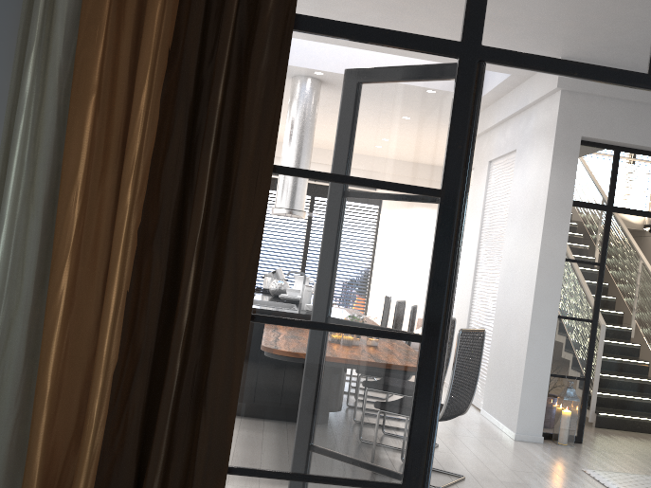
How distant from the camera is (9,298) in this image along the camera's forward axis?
256 cm

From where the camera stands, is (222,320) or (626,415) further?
(626,415)

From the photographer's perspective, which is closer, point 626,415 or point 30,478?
point 30,478

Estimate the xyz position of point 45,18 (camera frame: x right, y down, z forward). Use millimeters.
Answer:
(-838, -676, 2596)

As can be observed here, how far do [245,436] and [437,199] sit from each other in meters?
1.05

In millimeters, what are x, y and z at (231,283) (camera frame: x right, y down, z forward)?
(-274, 117, 2496)

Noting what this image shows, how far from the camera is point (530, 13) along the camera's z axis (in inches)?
116

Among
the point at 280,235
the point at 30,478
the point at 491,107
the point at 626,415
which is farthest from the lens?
the point at 491,107

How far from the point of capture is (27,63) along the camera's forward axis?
253 cm

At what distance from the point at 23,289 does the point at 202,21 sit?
96 centimetres

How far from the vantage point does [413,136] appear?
293 centimetres

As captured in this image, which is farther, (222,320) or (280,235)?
(280,235)

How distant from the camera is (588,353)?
7388 millimetres

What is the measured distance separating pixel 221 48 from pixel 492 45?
100 centimetres

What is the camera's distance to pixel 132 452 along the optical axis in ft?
8.26

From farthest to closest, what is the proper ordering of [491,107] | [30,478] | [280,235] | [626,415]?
[491,107] → [626,415] → [280,235] → [30,478]

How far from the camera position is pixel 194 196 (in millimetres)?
2512

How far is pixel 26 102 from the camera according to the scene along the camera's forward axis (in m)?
2.53

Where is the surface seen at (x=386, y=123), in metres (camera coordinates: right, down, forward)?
(0.21, -0.42, 2.92)

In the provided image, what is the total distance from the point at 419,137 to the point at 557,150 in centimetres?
463

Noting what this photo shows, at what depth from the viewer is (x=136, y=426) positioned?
2521 millimetres

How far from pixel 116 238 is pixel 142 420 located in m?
0.54

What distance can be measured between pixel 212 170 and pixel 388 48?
2.67 feet
